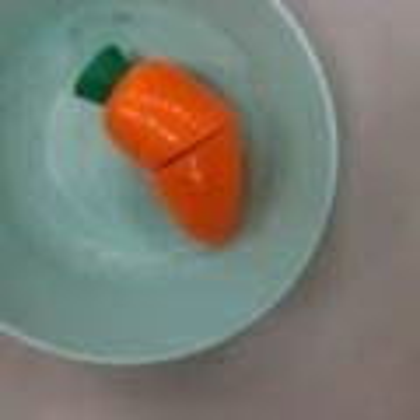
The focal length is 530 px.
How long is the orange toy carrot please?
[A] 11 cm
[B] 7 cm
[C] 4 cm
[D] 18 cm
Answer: B
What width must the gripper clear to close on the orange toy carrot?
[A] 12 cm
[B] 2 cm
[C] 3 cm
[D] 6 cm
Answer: C
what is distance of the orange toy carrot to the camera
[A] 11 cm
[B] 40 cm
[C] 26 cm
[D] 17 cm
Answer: D
